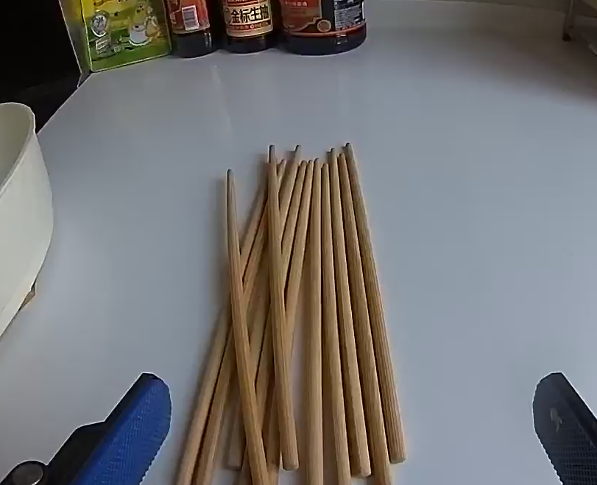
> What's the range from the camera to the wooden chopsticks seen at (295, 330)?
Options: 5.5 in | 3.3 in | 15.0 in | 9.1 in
9.1 in
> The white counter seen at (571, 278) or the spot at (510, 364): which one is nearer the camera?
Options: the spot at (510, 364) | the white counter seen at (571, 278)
the spot at (510, 364)
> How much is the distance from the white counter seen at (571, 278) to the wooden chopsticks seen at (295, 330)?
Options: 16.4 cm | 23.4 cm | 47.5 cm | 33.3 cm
16.4 cm
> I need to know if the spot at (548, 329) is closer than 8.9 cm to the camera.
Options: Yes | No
No
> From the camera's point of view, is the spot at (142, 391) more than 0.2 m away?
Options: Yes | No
No
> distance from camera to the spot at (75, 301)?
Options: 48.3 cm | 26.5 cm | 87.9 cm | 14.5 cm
26.5 cm
